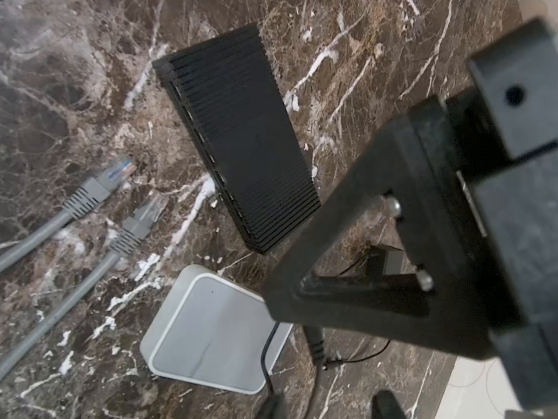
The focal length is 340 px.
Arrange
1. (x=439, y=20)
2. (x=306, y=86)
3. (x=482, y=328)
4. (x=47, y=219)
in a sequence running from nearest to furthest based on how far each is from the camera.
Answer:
(x=482, y=328)
(x=47, y=219)
(x=306, y=86)
(x=439, y=20)

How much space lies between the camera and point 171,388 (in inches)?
10.42

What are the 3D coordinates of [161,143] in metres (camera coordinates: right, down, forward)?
(-0.074, -0.040, 0.237)

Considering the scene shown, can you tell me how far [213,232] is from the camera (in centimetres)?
26.6

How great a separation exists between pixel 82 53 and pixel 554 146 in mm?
230

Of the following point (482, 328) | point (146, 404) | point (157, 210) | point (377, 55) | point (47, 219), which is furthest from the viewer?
point (377, 55)

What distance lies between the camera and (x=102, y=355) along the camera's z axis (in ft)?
0.77

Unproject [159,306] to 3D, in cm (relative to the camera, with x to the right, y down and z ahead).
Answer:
(-8.1, 6.4, 25.2)

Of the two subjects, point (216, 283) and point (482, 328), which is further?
point (216, 283)

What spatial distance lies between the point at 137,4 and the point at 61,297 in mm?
169

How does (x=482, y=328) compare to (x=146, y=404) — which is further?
(x=146, y=404)

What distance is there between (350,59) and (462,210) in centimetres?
27.3

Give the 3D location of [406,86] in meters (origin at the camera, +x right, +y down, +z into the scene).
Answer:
(0.147, -0.131, 0.366)

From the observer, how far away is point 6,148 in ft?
0.64

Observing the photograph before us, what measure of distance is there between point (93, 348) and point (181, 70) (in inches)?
6.76

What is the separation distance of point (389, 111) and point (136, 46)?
24.7 cm

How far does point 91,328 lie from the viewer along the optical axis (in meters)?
0.23

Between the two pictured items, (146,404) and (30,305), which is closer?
(30,305)

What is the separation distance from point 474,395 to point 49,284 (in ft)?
2.15

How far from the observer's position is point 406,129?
8.0cm

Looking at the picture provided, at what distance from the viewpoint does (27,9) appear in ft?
0.63

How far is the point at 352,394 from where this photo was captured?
395mm

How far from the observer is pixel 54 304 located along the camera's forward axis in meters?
0.22
